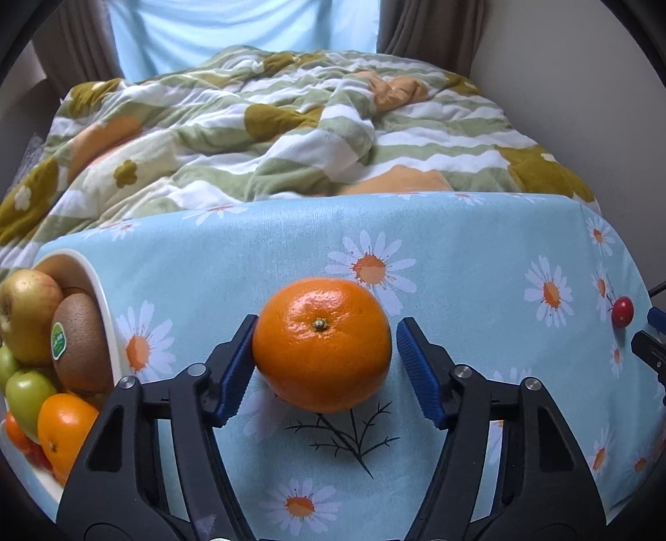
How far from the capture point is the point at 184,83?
526 mm

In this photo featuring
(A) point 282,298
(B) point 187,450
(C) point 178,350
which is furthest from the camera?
(C) point 178,350

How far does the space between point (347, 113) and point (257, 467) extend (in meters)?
0.52

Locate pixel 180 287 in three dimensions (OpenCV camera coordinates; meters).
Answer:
(-0.093, 0.020, 0.138)

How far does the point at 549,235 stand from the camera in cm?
16.7

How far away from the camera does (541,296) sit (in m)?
0.14

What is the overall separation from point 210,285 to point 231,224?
0.04 metres

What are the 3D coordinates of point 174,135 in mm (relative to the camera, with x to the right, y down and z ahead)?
(-339, -259, 438)

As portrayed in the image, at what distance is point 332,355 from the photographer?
0.08 m

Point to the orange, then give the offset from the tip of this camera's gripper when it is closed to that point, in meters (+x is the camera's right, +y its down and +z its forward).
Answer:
(321, 344), offset (-0.003, -0.004, -0.048)

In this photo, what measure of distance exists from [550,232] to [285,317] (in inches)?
9.21

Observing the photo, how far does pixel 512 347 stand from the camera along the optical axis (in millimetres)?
122

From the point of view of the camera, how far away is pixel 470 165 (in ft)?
1.35

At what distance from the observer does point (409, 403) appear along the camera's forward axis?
11.0 centimetres

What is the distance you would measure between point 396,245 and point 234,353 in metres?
0.11

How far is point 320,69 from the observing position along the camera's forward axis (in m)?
0.66

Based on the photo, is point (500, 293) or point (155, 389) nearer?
point (155, 389)

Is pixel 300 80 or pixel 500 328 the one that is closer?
pixel 500 328
